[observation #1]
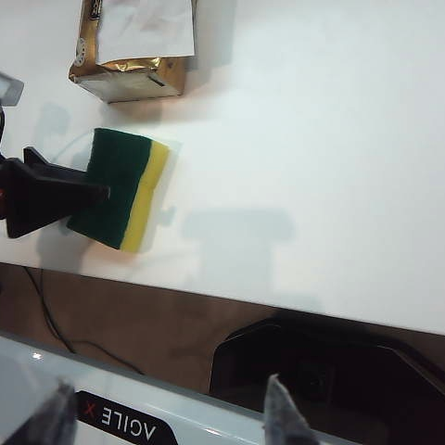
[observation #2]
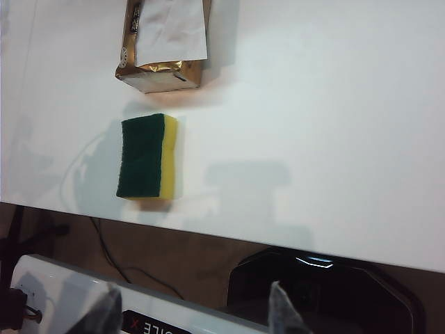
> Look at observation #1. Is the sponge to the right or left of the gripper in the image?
Left
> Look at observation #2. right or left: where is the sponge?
Left
